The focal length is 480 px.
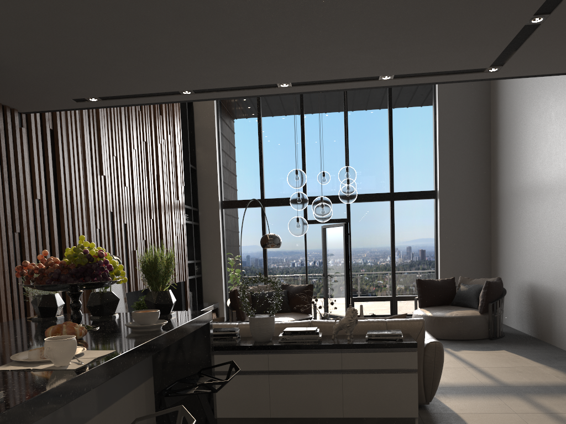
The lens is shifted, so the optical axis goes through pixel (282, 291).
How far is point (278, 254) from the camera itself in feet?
32.5

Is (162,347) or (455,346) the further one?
(455,346)

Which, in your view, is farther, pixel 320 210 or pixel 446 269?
pixel 446 269

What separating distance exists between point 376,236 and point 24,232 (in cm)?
702

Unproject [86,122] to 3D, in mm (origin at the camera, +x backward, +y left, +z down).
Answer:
(-5018, 2038, -1748)

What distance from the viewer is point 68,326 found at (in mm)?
1581

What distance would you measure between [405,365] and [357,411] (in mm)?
518

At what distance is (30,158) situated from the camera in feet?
13.4

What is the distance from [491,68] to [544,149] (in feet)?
13.5

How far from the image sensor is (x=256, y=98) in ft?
31.9

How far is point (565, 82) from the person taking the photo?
6.15m

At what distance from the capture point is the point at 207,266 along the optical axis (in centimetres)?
981

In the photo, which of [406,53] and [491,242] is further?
[491,242]

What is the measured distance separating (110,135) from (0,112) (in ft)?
6.24

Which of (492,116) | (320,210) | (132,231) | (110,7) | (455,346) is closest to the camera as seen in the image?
(110,7)

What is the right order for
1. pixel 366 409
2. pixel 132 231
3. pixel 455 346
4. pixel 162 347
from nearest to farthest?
1. pixel 162 347
2. pixel 366 409
3. pixel 132 231
4. pixel 455 346

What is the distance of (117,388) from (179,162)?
6667mm

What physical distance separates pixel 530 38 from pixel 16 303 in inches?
160

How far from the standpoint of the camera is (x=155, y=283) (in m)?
2.14

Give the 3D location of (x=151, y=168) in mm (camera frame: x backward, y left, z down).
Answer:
(-6771, 1837, -1717)

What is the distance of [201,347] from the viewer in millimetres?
2328

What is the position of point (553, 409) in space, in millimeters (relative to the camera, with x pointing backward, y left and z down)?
(-4129, -2304, 1014)

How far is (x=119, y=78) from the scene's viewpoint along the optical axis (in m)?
3.30
